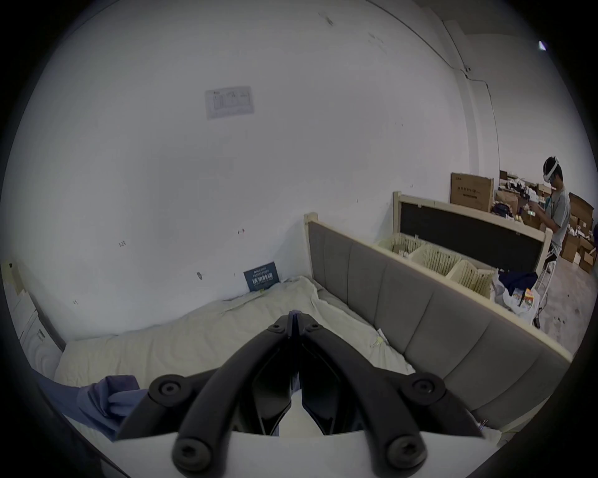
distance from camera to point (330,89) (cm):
78.5
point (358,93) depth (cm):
86.5
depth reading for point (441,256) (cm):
100.9
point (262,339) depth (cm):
7.4
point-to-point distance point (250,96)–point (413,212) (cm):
130.3
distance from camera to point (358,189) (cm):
107.0
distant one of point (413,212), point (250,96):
point (413,212)
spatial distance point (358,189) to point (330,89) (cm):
66.0
